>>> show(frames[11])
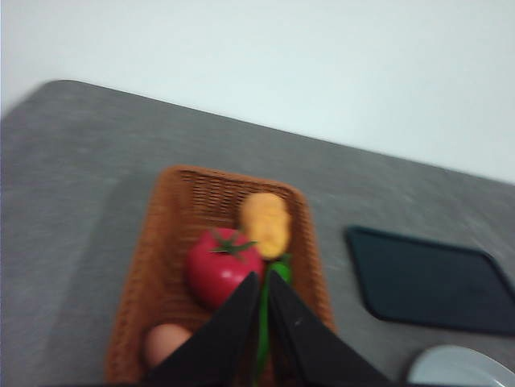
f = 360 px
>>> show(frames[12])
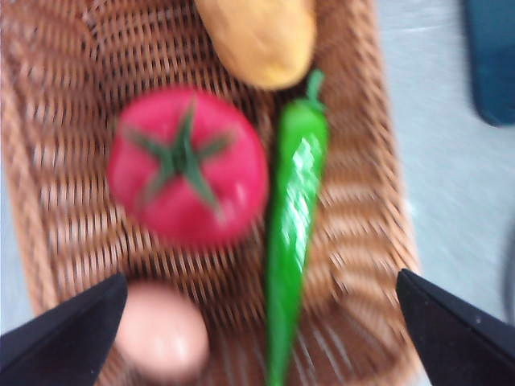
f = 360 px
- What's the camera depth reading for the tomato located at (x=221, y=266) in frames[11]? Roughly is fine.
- 35 cm.
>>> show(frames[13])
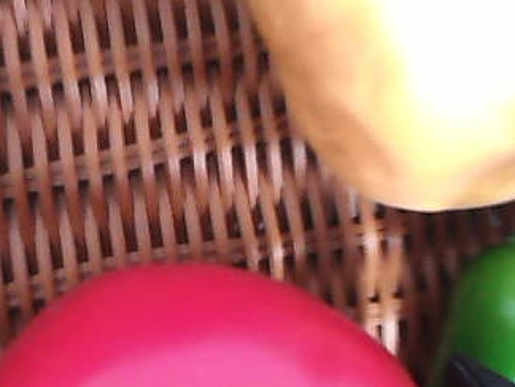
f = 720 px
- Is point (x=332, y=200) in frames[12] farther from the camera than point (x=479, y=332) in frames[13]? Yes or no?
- Yes.
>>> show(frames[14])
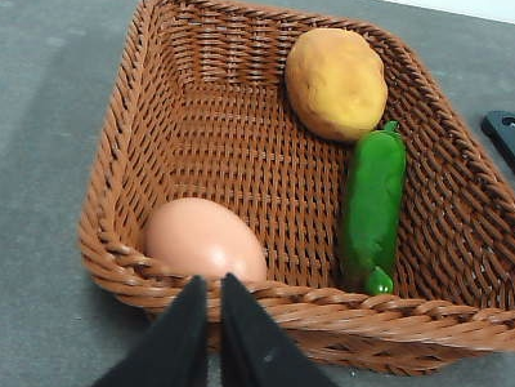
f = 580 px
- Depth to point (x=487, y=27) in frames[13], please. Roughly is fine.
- 10 cm.
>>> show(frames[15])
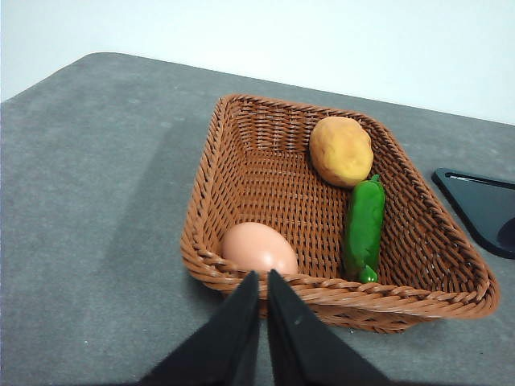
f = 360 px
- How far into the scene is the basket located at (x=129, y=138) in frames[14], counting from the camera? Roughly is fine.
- 26 cm.
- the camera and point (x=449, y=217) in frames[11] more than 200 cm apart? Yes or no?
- No.
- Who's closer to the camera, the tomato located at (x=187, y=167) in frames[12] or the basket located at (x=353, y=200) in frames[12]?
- The tomato.
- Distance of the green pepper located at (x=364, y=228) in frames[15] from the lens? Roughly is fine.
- 30 cm.
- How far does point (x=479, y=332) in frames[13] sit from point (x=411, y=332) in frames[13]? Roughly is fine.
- 3 cm.
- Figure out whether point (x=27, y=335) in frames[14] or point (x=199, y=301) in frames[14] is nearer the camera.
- Point (x=199, y=301) in frames[14].
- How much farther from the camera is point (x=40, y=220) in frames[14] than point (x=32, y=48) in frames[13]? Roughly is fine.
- 15 cm.
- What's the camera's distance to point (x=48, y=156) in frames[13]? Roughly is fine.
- 15 cm.
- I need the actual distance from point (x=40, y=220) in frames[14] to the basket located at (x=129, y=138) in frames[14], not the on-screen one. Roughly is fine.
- 7 cm.
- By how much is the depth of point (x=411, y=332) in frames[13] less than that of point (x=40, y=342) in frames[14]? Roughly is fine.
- 7 cm.
